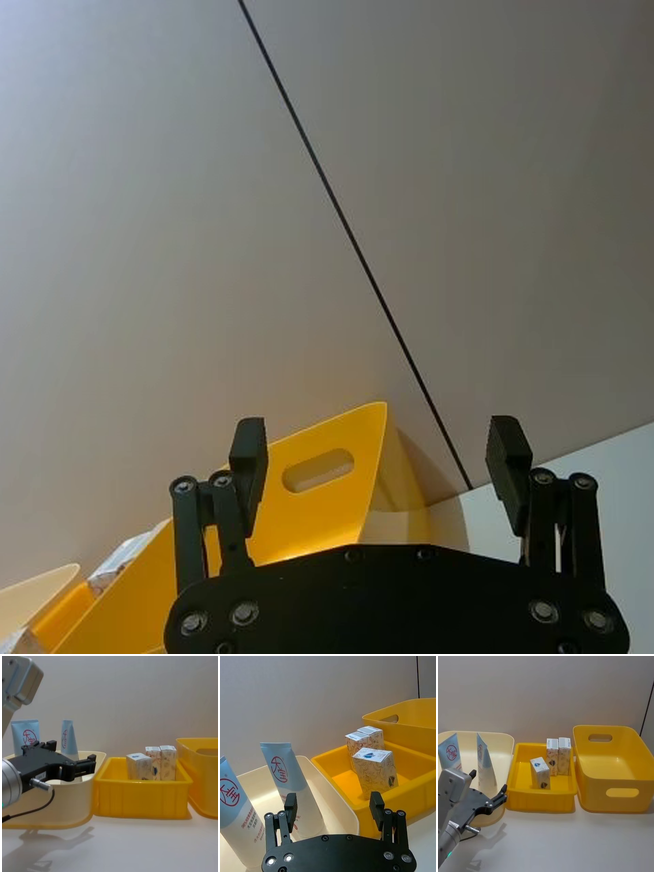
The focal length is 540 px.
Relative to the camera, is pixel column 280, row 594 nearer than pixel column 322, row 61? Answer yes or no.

Yes

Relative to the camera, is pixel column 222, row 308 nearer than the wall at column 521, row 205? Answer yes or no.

No

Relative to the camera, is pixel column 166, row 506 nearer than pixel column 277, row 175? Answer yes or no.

No

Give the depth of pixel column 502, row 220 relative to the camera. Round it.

About 48 centimetres

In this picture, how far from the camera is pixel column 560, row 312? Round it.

About 48 centimetres

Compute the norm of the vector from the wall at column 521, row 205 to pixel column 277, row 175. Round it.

About 23 centimetres

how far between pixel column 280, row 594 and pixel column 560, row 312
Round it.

About 43 centimetres

